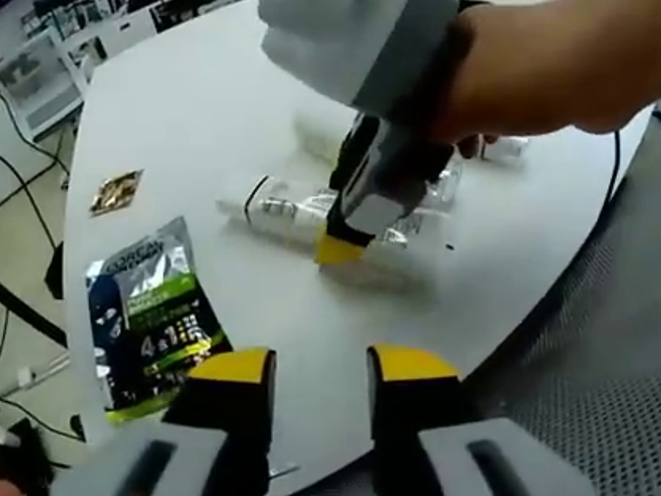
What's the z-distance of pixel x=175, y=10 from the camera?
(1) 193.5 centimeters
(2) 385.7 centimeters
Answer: (1) 193.5 centimeters
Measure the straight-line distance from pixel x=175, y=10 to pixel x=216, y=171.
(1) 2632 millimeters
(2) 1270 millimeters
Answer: (1) 2632 millimeters
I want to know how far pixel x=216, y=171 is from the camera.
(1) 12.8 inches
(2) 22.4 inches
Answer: (1) 12.8 inches
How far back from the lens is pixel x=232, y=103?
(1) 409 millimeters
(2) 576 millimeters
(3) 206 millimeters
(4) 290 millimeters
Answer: (1) 409 millimeters
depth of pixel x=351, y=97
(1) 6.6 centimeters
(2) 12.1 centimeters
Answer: (2) 12.1 centimeters
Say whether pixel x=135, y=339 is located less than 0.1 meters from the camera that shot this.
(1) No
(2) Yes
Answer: (1) No
